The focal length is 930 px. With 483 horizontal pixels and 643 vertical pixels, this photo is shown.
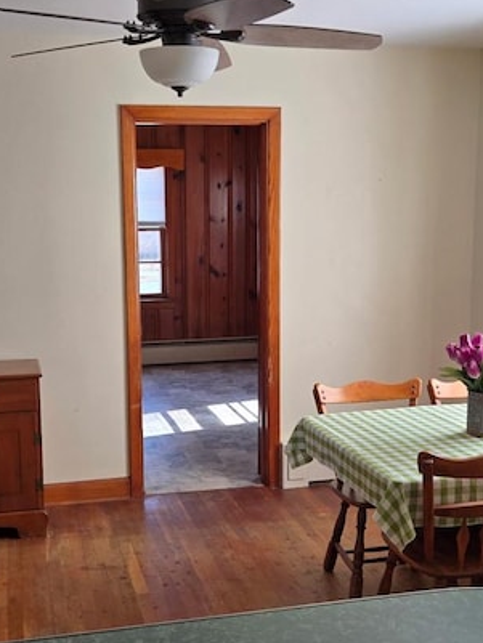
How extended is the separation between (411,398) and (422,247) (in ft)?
5.16

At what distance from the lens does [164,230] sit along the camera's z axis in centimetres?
952

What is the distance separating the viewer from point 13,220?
4.92m

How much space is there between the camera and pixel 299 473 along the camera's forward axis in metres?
5.41

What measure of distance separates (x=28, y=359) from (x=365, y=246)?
204cm

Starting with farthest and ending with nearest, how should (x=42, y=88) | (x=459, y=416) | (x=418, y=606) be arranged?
(x=42, y=88), (x=459, y=416), (x=418, y=606)

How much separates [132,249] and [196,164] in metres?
4.55

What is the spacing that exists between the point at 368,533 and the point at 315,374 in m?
1.09

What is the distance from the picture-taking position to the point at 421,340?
5.67 metres

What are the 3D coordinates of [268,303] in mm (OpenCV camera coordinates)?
(156, -98, 5340)

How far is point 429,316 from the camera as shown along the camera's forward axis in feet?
18.6

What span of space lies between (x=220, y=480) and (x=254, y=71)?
235 centimetres

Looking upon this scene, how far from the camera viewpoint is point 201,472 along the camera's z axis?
18.6ft

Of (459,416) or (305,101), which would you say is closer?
(459,416)

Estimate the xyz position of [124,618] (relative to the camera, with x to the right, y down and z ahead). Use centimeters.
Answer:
(-47, 119, 367)

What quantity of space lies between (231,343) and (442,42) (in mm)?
5061

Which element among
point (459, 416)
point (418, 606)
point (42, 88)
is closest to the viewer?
point (418, 606)

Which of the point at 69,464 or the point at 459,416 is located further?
the point at 69,464

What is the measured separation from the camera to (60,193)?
4973 mm

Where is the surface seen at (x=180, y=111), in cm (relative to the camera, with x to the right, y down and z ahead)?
(-33, -113, 508)

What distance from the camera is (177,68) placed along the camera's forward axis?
3.16 meters

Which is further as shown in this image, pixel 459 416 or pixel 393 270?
pixel 393 270

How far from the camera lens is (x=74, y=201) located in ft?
16.4
